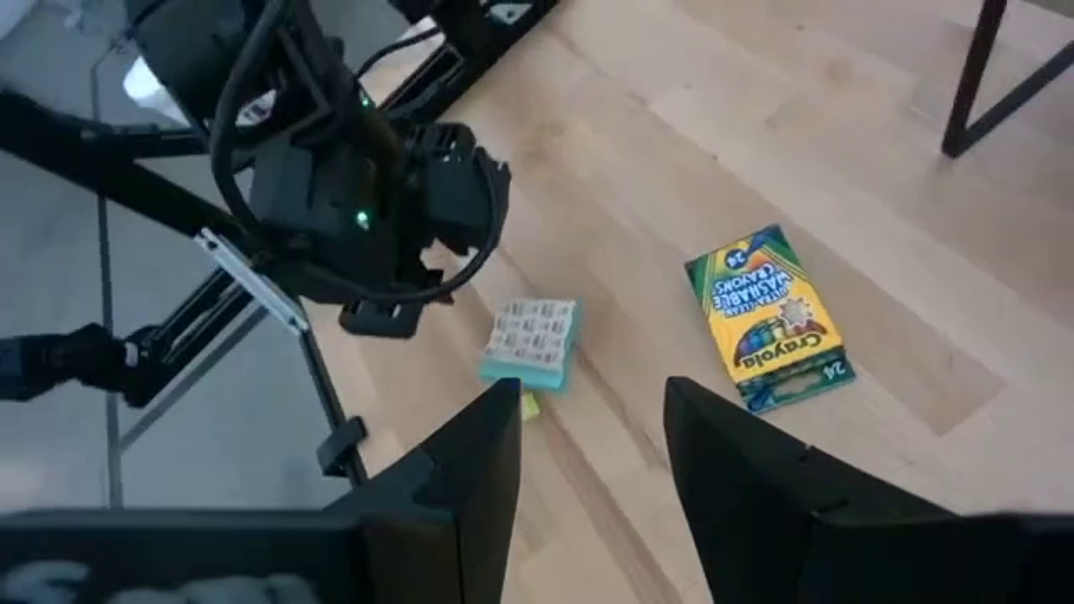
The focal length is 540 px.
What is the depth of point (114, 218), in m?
2.959
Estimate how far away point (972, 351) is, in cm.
32.5
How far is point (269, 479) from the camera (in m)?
1.701
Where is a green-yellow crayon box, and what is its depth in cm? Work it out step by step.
Pixel: (771, 316)
Opposite edges: (735, 242), (804, 398)
Size in pixels = √((804 - 735)² + (398 - 242)²) = 171 px
Physical size ≈ 11.6 cm
Depth = focal length × physical size / size in pixels = 540 × 11.6 / 171 = 36.6 cm
